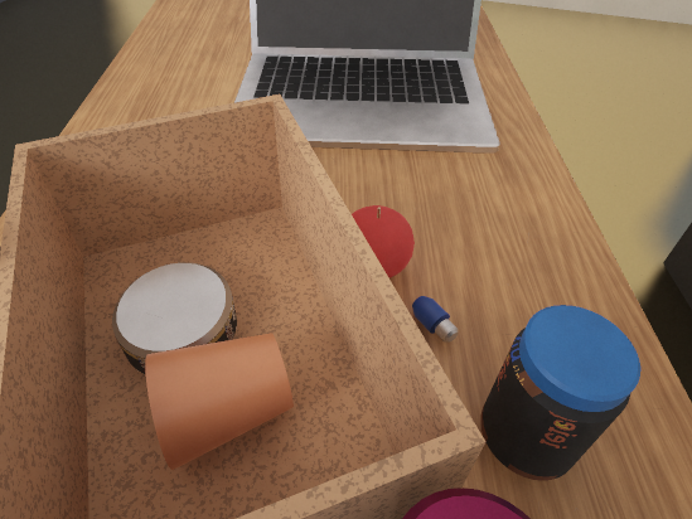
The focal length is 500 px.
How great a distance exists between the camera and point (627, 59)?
2.432 m

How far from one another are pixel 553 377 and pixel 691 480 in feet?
0.511

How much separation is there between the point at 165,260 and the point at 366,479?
29.2cm

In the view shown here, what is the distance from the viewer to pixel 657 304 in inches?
57.03

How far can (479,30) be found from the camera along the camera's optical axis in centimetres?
75.8

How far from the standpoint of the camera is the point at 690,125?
6.736 ft

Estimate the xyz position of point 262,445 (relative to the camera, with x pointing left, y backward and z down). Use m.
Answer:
(0.054, -0.330, 0.119)

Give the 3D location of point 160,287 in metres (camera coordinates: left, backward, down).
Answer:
(0.138, -0.366, 0.021)

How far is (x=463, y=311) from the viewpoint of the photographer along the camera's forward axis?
40.6cm

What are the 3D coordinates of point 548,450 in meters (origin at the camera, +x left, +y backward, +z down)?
(-0.110, -0.287, 0.103)

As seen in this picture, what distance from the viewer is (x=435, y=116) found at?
0.572m

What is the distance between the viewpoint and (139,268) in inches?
16.63

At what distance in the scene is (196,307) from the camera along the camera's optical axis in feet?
1.165

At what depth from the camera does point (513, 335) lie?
15.47 inches

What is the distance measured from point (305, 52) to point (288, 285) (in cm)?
40.3
